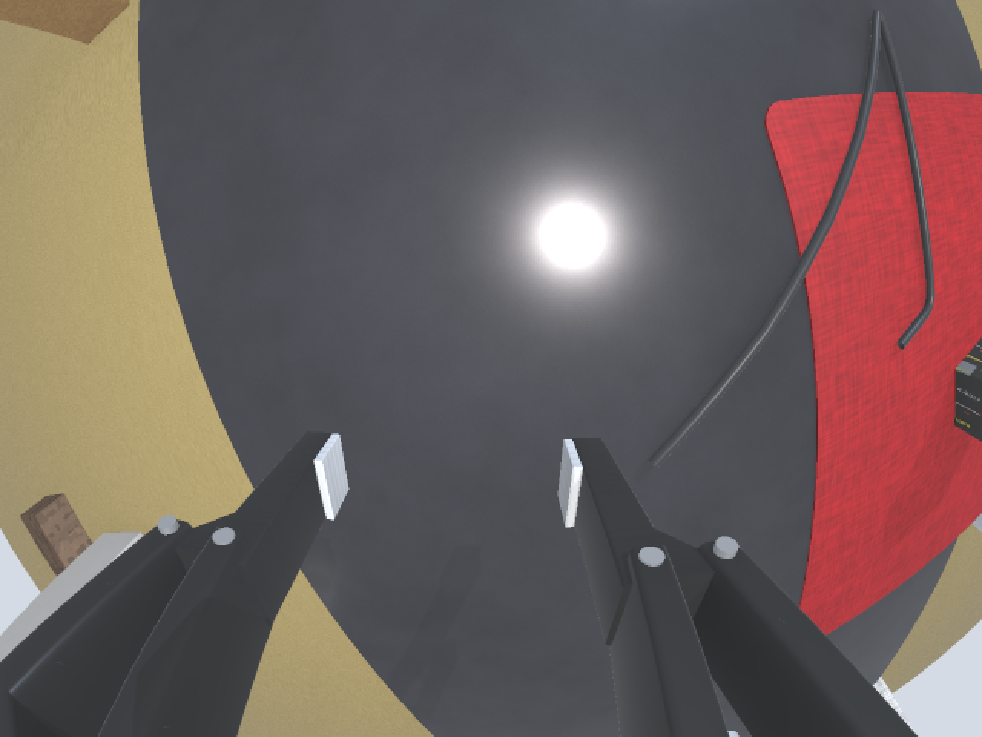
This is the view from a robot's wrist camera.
What's the planar correction from the current tool axis to the spot at pixel x=949, y=343 in centimeters? -> The offset is 28.9cm right and 3.0cm up.
distance left right from fingers to the spot at pixel x=844, y=125 in centimeters? -> About 17.1cm right, I think.
Does the spot at pixel x=919, y=555 lie left or right of the jaws? -> Should be right.
What forward distance along the approach axis separates the fingertips from the spot at pixel x=949, y=343 in centimeters? -> Approx. 4.3cm.
Quick one: depth of the spot at pixel x=844, y=125 in centimeters? -> Estimated at 11.8cm.
